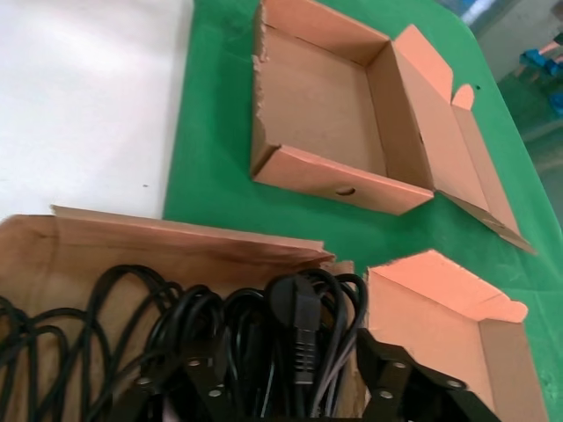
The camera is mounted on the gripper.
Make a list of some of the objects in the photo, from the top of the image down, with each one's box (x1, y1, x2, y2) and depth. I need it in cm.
open cardboard box: [251, 0, 533, 251], 42.0 cm
open cardboard box: [0, 207, 547, 422], 33.3 cm
black power cable: [0, 266, 367, 422], 20.5 cm

